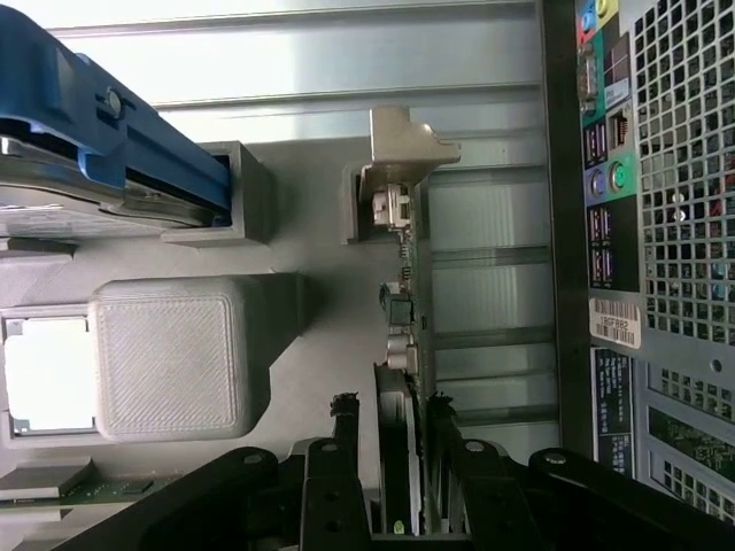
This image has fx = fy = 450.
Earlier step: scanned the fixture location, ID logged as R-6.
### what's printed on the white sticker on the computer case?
a barcode with text

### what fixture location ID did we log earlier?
R-6

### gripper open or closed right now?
It's closed on the part between its fingers.

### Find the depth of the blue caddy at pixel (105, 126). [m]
~0.088 meters

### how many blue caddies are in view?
There is one blue caddy.

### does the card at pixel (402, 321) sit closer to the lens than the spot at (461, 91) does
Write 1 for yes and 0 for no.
1

